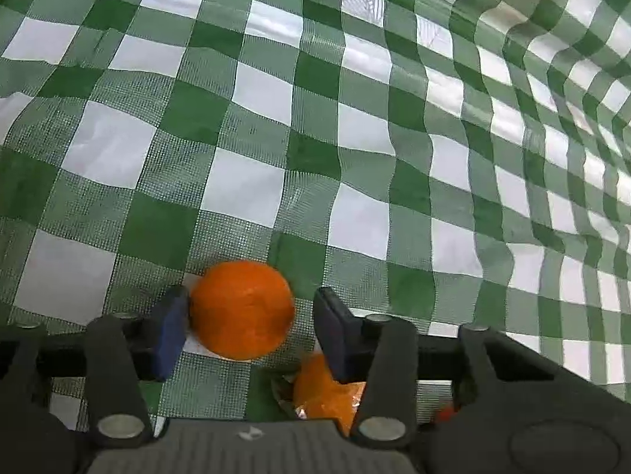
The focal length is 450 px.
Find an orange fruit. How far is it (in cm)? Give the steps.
Pixel: (241, 304)
Opposite edges: (242, 260), (242, 359)
Size in pixels = 359 - 260 = 99 px
Real size ≈ 3.6 cm
Depth = focal length · real size / size in pixels = 450 · 3.6 / 99 = 16.4 cm
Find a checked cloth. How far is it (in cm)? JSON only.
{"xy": [417, 53], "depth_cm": 29.2}
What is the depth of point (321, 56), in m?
0.26
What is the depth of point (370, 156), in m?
0.23
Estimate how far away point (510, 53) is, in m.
0.34
